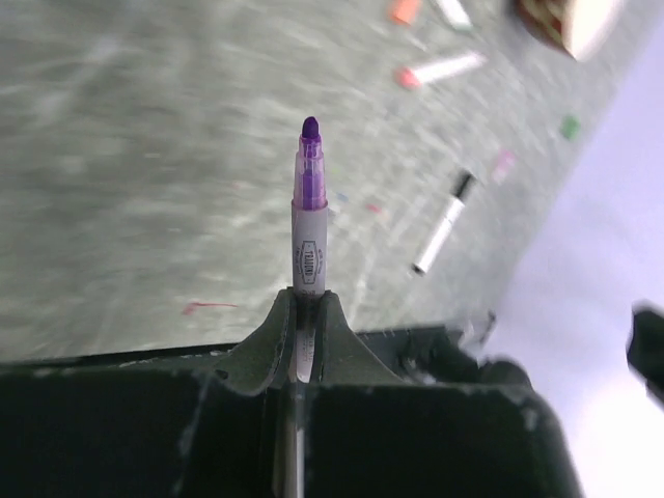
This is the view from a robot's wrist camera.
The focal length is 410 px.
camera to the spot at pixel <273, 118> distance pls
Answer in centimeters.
23.7 cm
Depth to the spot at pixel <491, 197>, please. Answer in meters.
0.529 m
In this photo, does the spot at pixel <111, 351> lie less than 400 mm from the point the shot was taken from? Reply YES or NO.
YES
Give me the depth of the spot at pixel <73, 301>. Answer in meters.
0.203 m
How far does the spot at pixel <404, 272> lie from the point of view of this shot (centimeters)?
45.0 cm
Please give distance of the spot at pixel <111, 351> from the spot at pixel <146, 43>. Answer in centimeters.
16.6 cm
